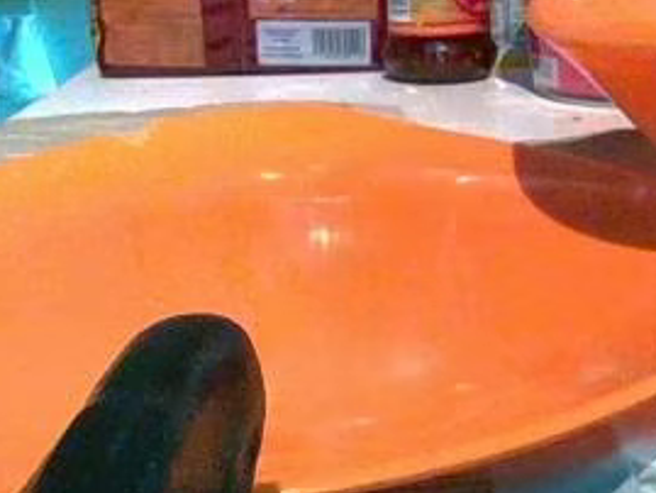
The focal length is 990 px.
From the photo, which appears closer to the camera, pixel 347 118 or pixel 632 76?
pixel 632 76

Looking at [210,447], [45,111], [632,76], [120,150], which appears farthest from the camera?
[45,111]

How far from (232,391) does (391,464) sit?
4.2cm

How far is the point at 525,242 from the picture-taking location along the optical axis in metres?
0.23

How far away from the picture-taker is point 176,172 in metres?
0.31

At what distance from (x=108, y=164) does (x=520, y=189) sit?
127 millimetres

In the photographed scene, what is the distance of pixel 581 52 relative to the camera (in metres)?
0.21

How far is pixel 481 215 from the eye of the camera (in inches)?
10.10

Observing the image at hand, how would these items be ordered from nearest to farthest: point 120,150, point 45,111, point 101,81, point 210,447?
point 210,447, point 120,150, point 45,111, point 101,81

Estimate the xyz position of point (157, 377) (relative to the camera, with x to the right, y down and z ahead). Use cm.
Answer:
(-1.4, 1.1, 8.6)

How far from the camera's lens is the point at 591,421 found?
0.14 m

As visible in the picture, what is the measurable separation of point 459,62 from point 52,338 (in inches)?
13.83

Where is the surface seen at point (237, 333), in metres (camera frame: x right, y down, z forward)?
(-0.009, 0.009, 0.101)

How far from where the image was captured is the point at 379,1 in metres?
0.55

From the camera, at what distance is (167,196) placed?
0.29 meters

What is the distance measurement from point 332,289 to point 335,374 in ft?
0.14

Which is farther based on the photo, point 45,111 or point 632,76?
point 45,111

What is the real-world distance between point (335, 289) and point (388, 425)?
0.07 m

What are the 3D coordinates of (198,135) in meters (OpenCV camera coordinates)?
(-0.041, -0.036, 0.328)

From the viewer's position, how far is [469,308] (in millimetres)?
203

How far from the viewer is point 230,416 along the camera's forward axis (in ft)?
0.31

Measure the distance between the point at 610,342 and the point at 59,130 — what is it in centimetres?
31.5
